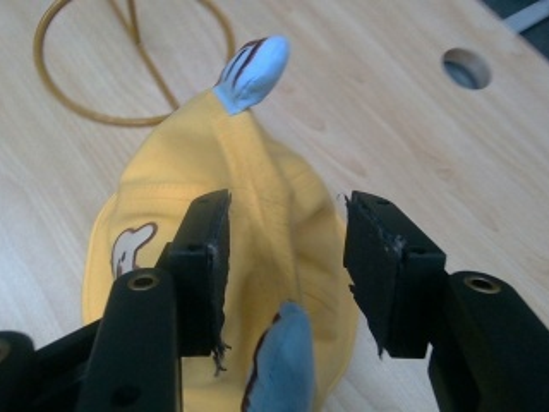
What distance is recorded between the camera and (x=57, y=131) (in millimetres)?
263

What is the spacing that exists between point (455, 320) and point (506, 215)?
288 millimetres

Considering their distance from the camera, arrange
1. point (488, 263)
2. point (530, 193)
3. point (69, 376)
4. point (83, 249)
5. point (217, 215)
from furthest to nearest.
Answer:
1. point (530, 193)
2. point (488, 263)
3. point (83, 249)
4. point (217, 215)
5. point (69, 376)

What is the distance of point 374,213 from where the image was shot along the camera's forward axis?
8.9cm

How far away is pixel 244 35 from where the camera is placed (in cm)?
32.7

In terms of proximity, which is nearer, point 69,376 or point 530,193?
point 69,376

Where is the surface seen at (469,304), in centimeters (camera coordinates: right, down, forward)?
(3.3, 1.7, 6.4)

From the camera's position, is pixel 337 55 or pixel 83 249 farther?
pixel 337 55

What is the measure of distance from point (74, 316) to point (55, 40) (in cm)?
22.1

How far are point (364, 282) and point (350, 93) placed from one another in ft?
0.87

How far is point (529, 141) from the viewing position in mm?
342

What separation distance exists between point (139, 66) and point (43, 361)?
0.28 m

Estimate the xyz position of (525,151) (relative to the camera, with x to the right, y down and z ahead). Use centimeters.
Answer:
(21.8, -4.7, 33.7)

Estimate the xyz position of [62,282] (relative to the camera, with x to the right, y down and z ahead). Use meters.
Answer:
(-0.134, 0.048, 0.227)

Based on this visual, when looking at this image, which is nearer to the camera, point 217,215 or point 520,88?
point 217,215

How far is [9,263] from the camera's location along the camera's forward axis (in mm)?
225

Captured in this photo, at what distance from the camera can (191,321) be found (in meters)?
0.07

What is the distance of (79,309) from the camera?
0.732ft

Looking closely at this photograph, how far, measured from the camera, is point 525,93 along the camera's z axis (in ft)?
1.19

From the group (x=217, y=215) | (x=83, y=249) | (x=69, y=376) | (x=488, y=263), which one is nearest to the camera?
(x=69, y=376)

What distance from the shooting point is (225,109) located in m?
0.14

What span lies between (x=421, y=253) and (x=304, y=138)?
234 millimetres

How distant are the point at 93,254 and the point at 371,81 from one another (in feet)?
0.87
